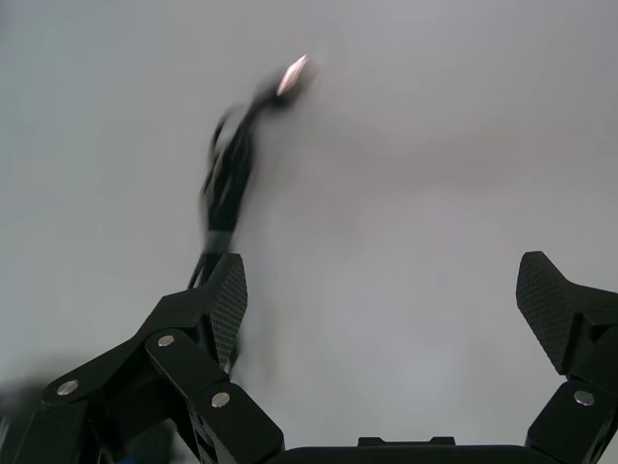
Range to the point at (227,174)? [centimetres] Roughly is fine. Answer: 23 cm.
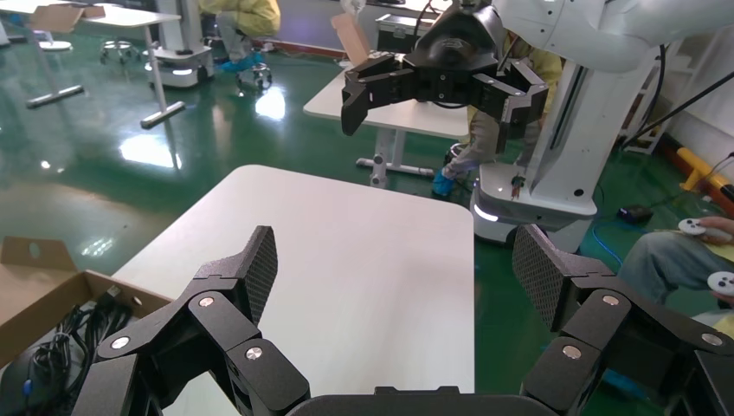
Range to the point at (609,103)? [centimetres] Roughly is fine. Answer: 160 cm.
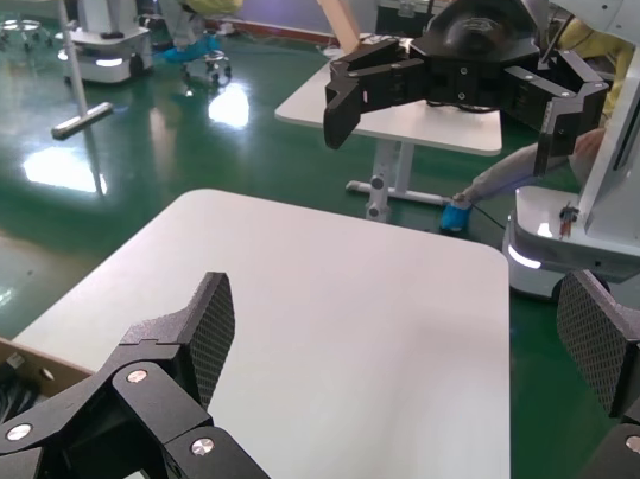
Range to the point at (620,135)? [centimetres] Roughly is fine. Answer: 165 cm.
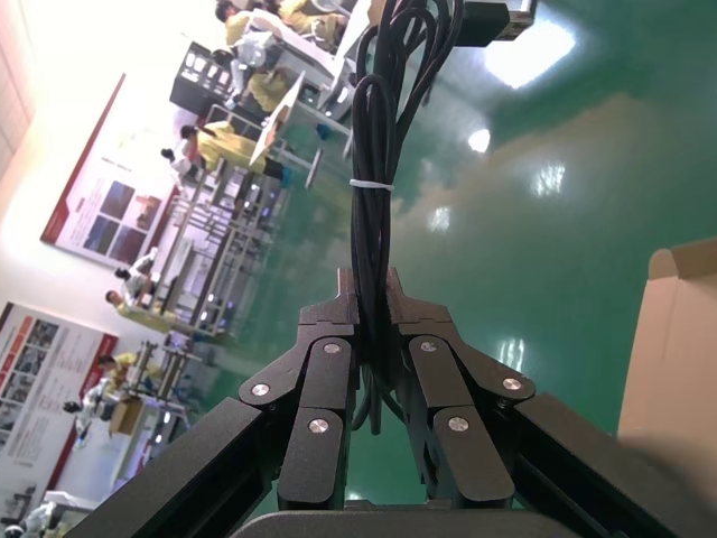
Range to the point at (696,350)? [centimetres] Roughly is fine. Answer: 52 cm.
